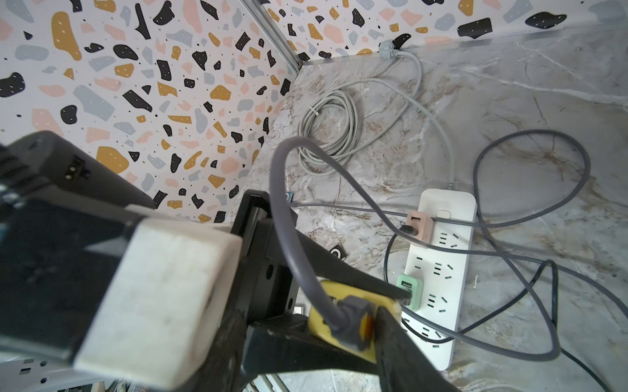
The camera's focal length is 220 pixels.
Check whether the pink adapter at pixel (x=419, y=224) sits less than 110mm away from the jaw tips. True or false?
False.
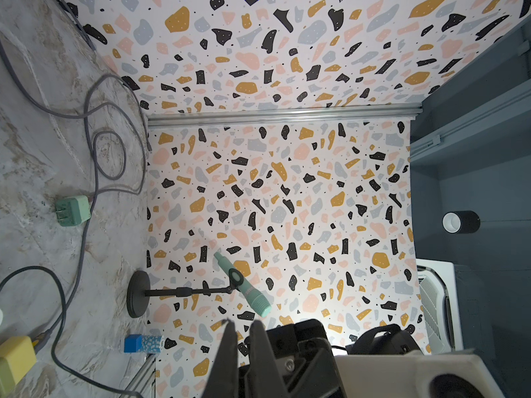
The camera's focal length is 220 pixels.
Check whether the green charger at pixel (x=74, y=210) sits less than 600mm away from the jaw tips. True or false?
True.
